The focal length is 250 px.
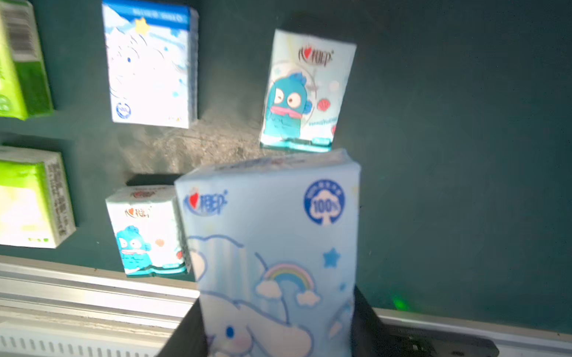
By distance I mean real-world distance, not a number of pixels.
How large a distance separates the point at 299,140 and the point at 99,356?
338 mm

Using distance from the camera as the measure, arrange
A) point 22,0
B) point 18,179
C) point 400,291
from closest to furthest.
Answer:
point 22,0 < point 18,179 < point 400,291

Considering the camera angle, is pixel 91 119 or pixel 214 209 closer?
pixel 214 209

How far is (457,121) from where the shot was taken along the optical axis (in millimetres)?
209

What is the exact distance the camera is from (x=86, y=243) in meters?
0.24

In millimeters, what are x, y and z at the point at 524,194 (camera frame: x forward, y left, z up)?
(239, -214, -12)

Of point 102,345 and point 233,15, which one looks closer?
point 233,15

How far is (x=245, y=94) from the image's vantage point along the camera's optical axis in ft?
0.62

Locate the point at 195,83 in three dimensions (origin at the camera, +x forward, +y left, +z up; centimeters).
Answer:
(17.8, 6.8, 6.7)

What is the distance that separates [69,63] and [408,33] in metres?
0.25

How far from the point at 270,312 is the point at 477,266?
28.5cm

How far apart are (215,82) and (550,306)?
0.41m

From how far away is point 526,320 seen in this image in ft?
1.00

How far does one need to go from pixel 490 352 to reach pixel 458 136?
250 mm

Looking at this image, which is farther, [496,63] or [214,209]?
[496,63]

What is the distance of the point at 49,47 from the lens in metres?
0.17

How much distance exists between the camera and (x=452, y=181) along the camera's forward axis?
0.23 meters

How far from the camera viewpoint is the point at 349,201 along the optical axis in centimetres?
6.3

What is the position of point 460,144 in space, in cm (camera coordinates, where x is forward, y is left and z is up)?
(21.7, -14.6, 2.8)

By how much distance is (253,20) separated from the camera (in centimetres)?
17.0

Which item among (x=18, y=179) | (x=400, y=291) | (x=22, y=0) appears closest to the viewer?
(x=22, y=0)

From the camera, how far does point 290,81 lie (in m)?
0.17

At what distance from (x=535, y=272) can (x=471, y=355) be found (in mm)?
113
